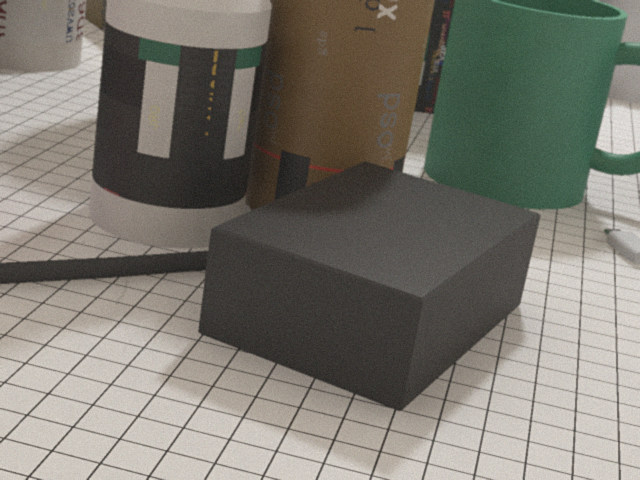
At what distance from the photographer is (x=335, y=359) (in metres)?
0.341

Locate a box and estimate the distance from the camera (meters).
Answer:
(367, 279), 0.330 meters

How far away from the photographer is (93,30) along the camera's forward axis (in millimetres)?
731

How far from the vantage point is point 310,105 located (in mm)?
429

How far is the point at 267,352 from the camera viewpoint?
352mm

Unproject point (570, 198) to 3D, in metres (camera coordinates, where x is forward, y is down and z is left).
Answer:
(0.537, -0.019, -0.113)

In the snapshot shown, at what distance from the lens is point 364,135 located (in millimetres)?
433

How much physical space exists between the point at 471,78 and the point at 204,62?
0.159m

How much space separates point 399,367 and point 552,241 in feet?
0.591

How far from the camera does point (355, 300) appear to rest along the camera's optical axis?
1.092 feet

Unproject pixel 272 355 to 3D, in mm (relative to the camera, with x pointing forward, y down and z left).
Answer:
(351, 34, 14)

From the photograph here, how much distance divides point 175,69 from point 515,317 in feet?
0.470

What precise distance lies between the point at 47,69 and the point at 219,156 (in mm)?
239

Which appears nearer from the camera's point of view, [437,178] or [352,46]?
[352,46]

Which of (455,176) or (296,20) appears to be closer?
(296,20)

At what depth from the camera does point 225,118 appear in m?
0.413

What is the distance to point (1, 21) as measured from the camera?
1.992 feet

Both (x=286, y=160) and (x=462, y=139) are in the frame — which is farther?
(x=462, y=139)
